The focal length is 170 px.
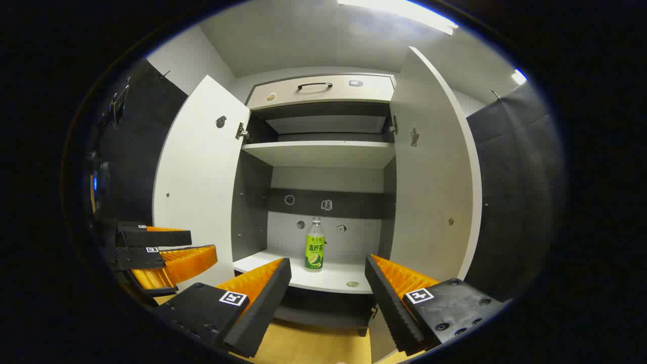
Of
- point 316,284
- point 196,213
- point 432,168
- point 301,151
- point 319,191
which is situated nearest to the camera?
point 432,168

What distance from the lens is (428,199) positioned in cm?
20.7

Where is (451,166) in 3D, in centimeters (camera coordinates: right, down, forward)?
(15.3, -2.7, 14.9)

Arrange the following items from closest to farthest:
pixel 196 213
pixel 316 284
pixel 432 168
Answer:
pixel 432 168, pixel 196 213, pixel 316 284

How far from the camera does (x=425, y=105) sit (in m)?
0.195

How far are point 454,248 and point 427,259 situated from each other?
2.65 inches

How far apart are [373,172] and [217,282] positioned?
27.62 inches

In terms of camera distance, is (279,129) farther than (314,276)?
Yes

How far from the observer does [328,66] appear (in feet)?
3.893

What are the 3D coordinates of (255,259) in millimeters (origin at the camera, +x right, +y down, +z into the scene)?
(-251, 299, 486)

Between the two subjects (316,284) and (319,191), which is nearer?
(316,284)

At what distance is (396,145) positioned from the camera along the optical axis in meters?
0.380

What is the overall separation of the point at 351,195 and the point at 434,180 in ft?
1.375

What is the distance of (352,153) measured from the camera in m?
0.475

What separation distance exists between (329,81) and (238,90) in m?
1.480

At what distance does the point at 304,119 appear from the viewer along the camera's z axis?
21.63 inches

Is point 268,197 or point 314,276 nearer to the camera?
point 314,276

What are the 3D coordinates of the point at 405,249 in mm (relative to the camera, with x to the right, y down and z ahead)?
(158, 141, 262)

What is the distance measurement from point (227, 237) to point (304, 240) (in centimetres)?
30.6

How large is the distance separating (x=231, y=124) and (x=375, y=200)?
0.576 meters

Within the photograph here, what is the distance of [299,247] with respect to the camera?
604mm

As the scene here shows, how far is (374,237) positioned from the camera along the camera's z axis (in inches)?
22.35

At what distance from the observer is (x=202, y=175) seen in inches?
12.20
